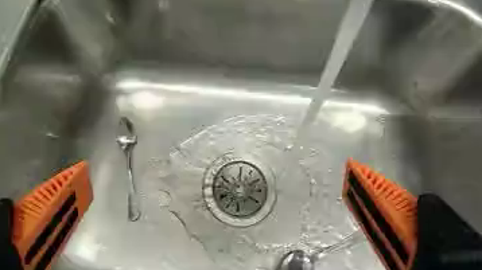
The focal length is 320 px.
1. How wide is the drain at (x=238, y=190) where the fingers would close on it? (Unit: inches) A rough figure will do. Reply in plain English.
The drain at (x=238, y=190) has a width of 4 inches.
